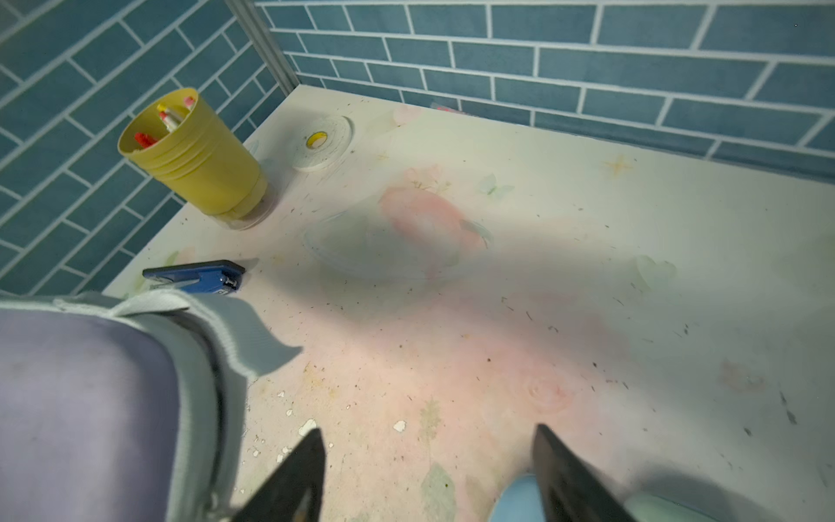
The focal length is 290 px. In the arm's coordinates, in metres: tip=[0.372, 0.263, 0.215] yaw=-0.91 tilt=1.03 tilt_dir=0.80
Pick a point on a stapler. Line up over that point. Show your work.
Stapler: at (212, 276)
Where the gripper would land: (472, 455)
Offset right in the image ≈ -0.343 m
Offset up in the image ≈ 0.197 m
Image right, in the arm's axes = (cos(yaw), sin(yaw)) = (cos(-0.91), sin(-0.91)) = (0.614, -0.790)
Image up, in the arm's axes = (-sin(yaw), cos(yaw)) = (0.790, 0.614)
Move = offset right * image right + offset up * image up = -0.343 * (0.614, -0.790) + 0.197 * (0.790, 0.614) = (-0.055, 0.392) m
Target = tip + move = (0.372, 0.263) + (-0.055, 0.392) = (0.317, 0.655) m
Length of the move = sqrt((-0.055)^2 + 0.392^2) = 0.396 m
Lined up before moving (within 0.02 m)? 0.396 >= 0.02, so no
